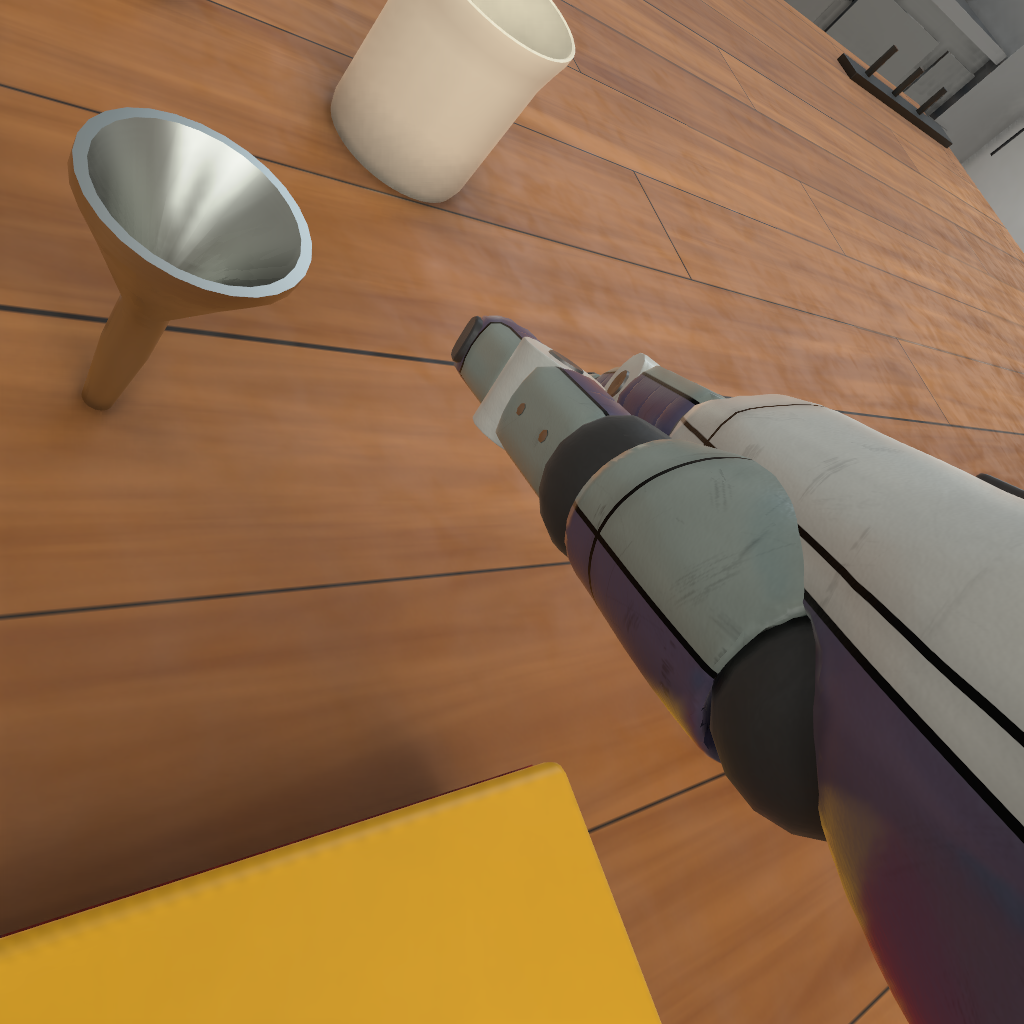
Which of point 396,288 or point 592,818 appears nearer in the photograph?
point 592,818

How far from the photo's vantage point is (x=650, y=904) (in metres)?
0.392

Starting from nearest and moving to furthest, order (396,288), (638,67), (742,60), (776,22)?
(396,288), (638,67), (742,60), (776,22)

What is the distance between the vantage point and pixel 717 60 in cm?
122.1

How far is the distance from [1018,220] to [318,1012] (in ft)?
15.776

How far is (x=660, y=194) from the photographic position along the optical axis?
2.730 feet

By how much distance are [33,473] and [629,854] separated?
0.970ft

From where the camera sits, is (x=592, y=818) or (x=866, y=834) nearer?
(x=866, y=834)

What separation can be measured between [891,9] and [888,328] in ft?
9.135

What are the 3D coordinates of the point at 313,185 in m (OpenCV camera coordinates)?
(-0.114, -0.188, 0.502)

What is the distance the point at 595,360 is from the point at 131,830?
424 mm

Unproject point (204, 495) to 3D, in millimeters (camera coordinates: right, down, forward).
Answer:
(-125, -7, 354)

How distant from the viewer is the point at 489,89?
50.1 cm

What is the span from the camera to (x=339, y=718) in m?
0.342

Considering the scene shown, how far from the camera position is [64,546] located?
0.308 metres

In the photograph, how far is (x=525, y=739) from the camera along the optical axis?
0.395 metres

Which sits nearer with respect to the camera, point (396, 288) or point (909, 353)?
point (396, 288)

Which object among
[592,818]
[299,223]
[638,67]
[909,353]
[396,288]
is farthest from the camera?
[909,353]

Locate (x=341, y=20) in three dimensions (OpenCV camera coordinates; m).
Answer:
(-0.121, -0.348, 0.618)

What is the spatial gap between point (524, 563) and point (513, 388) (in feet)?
1.025

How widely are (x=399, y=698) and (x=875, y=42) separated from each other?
3.754 m

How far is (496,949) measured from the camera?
0.248 m

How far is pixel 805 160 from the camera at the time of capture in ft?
4.093
